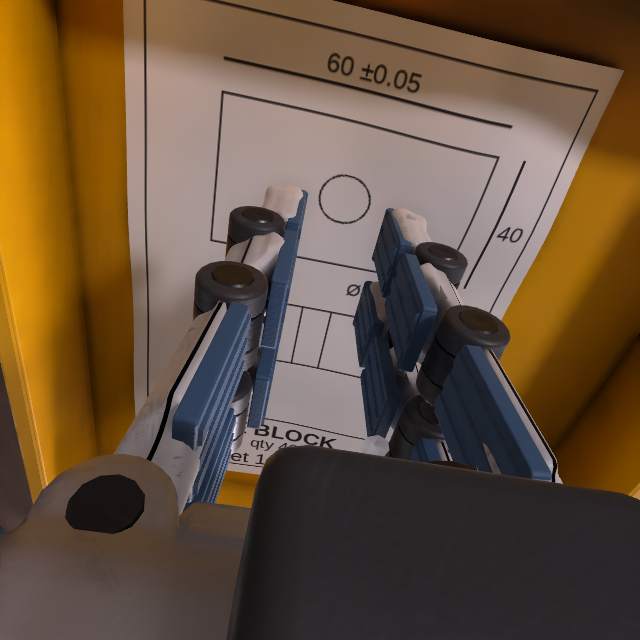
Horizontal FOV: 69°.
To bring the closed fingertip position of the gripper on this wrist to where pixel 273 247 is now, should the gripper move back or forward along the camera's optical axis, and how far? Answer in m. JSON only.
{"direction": "back", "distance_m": 0.037}

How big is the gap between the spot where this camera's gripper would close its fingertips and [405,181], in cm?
9.6

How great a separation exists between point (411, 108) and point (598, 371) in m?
0.199

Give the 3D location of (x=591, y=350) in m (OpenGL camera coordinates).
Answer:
(0.162, -0.018, -0.279)

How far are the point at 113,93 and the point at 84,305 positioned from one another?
12.0cm

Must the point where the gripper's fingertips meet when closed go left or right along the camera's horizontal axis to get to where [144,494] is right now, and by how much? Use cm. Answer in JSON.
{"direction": "left", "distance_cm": 2.4}

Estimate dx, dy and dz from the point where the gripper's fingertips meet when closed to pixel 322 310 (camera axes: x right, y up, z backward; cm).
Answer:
(-0.3, -0.4, -11.4)

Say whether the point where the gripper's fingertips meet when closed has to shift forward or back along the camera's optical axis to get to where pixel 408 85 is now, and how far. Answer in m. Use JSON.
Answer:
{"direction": "forward", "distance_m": 0.047}

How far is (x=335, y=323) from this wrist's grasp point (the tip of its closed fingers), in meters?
0.119

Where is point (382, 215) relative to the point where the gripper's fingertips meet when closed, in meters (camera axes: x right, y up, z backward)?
(0.027, 0.042, -0.081)

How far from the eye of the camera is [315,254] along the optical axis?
245 mm

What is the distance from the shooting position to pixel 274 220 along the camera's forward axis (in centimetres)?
12.4

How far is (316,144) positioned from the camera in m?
0.216

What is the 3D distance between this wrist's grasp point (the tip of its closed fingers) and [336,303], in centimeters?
11.2

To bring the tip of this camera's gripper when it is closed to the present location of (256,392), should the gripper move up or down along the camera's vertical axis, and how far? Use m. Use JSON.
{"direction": "down", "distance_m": 0.028}

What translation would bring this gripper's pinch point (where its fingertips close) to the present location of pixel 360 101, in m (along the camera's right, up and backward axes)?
(0.014, 0.086, -0.054)

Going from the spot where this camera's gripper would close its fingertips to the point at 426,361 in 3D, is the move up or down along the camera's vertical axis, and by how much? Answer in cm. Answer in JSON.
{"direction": "down", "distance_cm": 1.9}

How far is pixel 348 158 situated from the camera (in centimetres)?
21.8

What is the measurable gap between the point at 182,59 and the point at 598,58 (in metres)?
0.174

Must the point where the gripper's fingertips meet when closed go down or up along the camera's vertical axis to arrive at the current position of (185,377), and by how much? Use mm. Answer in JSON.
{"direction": "down", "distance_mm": 18}
